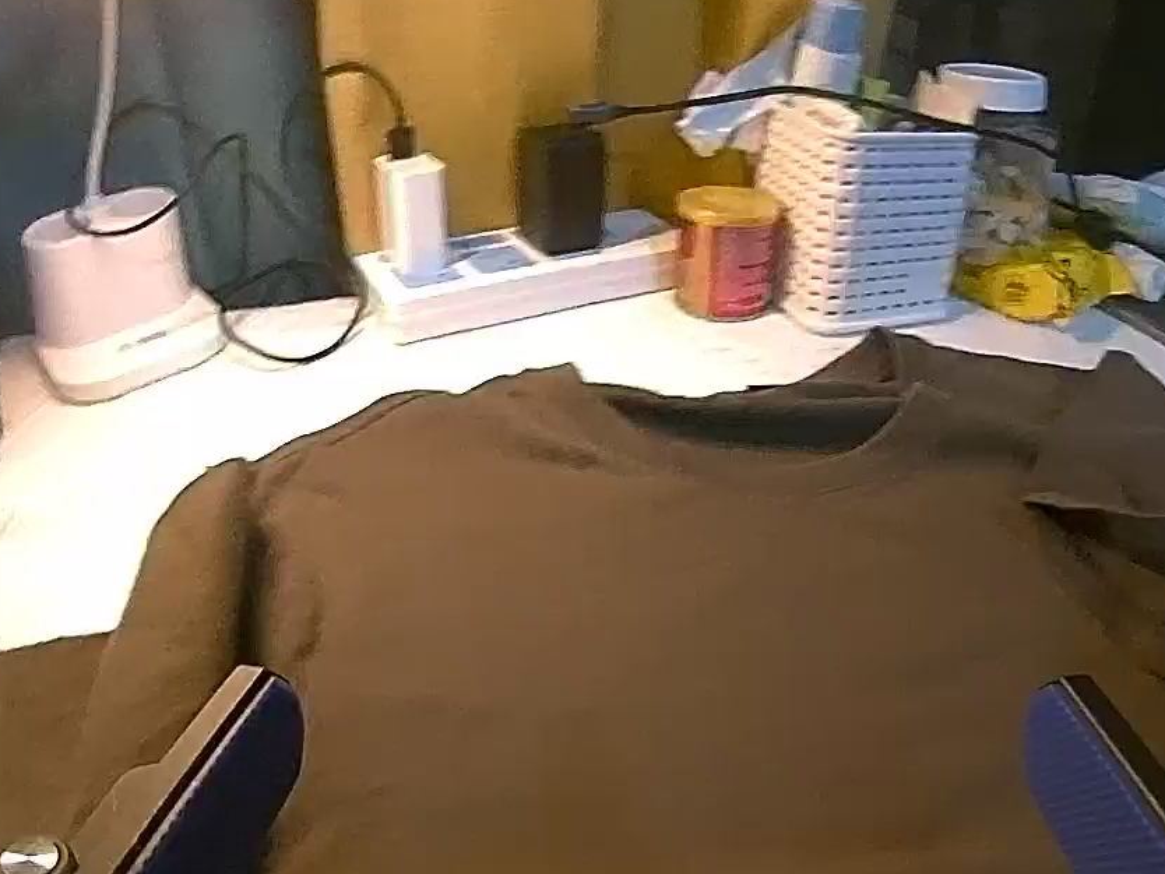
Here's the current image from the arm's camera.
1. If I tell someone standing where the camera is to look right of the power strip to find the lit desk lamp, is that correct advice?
no
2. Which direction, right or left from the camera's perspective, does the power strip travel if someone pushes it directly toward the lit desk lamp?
left
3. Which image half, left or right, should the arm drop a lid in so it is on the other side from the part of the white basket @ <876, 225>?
left
